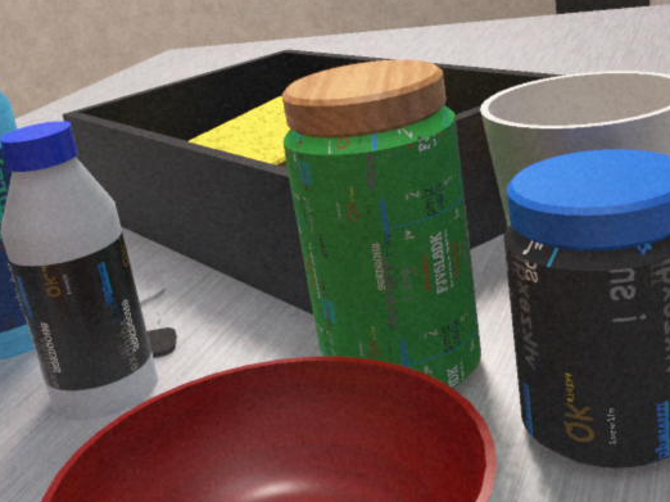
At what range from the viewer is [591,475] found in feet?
1.130

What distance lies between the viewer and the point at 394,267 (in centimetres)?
37.6

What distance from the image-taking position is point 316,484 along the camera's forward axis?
0.354m

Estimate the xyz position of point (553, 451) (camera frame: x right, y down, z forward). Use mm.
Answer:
(78, 72, 351)

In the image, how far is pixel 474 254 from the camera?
0.538 meters

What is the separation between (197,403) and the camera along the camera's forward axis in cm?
36.3

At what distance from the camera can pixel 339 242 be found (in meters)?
0.377

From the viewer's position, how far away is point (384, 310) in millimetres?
383

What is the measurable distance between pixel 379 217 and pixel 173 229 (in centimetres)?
26.4

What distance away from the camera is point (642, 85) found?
43.2 cm

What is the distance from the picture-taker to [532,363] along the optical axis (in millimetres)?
345

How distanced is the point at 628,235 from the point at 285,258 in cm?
22.6

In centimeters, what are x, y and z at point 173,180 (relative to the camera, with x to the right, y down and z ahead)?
(-9.6, -4.2, 57.9)

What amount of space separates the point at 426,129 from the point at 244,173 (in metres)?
0.162

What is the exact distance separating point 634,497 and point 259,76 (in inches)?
20.72

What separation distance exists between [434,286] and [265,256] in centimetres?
15.5

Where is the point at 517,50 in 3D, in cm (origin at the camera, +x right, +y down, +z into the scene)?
(19.0, -20.8, 100.9)
